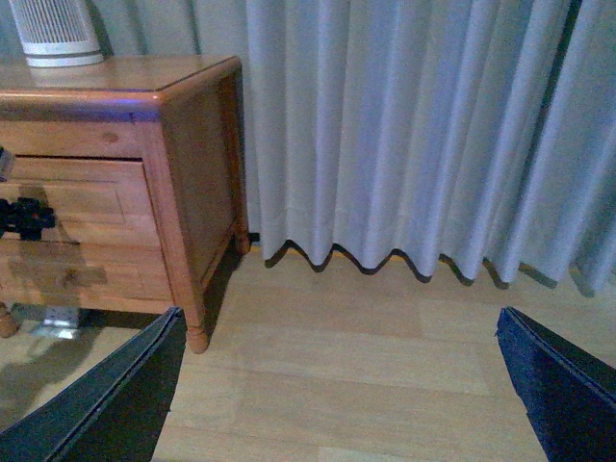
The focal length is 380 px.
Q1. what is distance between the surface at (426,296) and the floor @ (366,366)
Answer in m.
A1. About 0.262m

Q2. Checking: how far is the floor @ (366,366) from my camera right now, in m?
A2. About 0.736m

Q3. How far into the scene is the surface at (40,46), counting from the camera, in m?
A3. About 0.667m

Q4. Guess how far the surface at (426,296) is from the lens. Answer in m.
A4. About 0.905m

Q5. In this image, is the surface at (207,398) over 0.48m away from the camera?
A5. Yes

